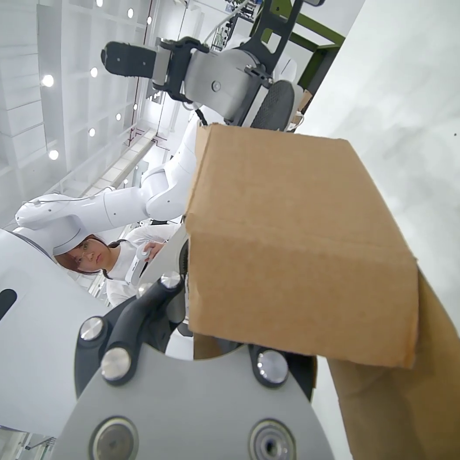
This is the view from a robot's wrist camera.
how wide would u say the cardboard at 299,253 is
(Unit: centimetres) roughly 6.7cm
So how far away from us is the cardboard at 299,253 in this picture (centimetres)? roughly 5.8cm
